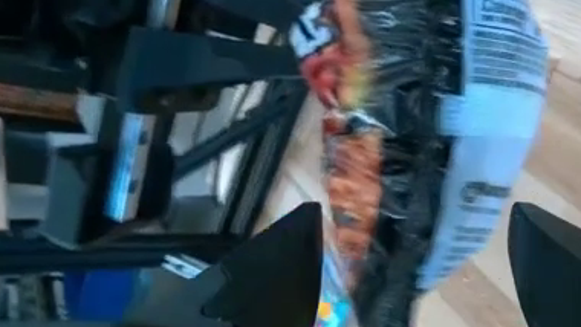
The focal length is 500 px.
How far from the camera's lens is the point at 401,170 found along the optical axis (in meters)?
0.11

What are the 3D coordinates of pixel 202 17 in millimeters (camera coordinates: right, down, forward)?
(-32, -56, 193)

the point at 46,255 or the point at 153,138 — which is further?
the point at 46,255

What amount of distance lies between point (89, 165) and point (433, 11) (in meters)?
0.14

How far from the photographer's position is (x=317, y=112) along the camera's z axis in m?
0.59

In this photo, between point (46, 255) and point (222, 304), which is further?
point (46, 255)

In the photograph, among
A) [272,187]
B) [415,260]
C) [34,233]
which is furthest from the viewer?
[272,187]

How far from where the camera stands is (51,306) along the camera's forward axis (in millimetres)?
3497

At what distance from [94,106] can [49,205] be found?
40mm

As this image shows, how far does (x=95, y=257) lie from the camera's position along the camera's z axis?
612mm

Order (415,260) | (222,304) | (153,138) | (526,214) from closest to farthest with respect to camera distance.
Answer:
(222,304) < (526,214) < (415,260) < (153,138)

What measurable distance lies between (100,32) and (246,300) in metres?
0.14

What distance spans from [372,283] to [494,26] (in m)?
0.07

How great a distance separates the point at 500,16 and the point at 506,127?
2.6 cm

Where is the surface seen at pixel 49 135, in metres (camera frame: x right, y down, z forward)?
(-1.315, -0.164, 2.994)

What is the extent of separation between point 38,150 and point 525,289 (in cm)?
309.6

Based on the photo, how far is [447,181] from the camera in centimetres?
10.8

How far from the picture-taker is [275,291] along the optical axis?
74 millimetres

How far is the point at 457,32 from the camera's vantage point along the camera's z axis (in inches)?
4.15

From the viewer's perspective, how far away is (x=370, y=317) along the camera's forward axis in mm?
119

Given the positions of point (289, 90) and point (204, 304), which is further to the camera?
point (289, 90)

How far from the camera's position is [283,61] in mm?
182

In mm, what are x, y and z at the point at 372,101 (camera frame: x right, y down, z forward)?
(20, -15, 119)
